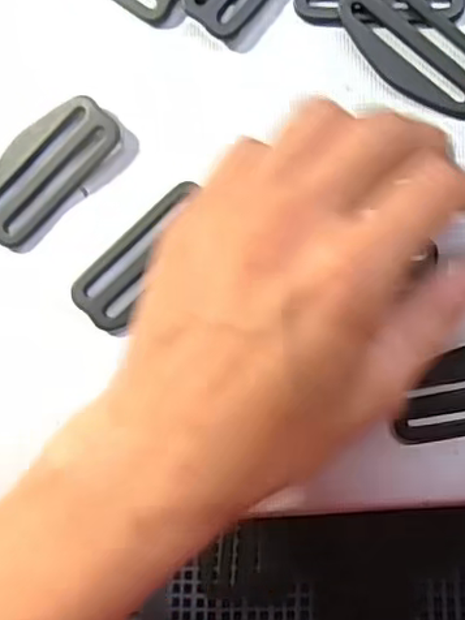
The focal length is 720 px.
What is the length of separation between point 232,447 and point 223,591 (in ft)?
0.94

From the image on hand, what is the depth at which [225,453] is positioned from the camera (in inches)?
6.88

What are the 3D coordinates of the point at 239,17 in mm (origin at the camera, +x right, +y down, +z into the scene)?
(4, -103, 263)

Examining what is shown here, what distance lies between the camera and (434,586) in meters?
0.40

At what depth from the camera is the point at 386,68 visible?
25.1cm

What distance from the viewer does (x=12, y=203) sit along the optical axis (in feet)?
0.91

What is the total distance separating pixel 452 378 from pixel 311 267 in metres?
0.10

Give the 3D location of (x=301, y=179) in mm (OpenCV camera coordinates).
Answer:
(18, -32, 180)

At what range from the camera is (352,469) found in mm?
241

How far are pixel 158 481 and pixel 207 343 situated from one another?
3.6 centimetres

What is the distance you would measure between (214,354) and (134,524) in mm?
47

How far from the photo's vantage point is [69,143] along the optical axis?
0.27 meters

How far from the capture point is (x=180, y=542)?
7.11 inches

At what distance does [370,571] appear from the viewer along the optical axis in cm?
41.4

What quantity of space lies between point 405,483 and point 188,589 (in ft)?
0.77

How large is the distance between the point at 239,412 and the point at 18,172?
0.15 m

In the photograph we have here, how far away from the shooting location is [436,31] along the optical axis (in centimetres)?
24.8

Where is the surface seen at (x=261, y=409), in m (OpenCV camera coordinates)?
(0.007, 0.024, 0.172)
